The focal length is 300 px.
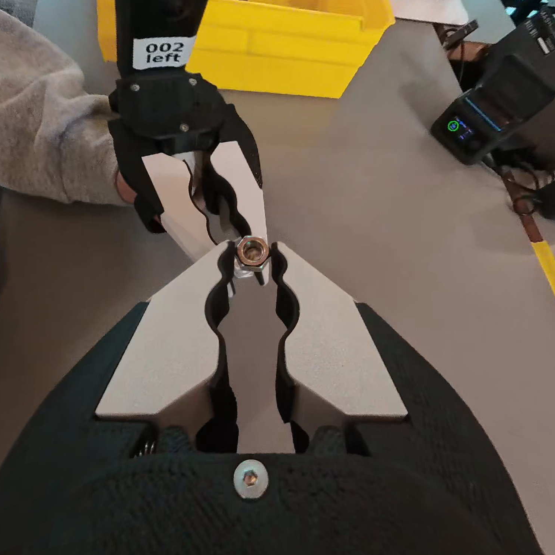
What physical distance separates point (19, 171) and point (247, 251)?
0.231 m

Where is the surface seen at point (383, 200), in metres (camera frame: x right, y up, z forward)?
(0.122, 0.092, 0.363)

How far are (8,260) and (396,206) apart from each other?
39.7 cm

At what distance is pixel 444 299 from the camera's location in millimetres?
337

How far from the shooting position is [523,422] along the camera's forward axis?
1.026 ft

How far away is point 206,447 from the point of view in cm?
23.7

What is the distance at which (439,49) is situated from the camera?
1.603 ft

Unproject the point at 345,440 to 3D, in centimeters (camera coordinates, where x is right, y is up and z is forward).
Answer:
(1.4, -3.5, 6.6)

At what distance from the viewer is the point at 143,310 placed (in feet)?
0.294

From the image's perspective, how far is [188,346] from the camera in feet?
0.259

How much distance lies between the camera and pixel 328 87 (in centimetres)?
37.7

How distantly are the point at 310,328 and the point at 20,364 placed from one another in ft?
0.840

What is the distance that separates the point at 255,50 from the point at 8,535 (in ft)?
1.276

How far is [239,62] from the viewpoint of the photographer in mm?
324

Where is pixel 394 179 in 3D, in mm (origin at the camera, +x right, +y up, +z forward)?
(140, 121, 378)

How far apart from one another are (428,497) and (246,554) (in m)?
0.030

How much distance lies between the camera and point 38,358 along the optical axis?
225 mm

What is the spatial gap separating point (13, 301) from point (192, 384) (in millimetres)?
259
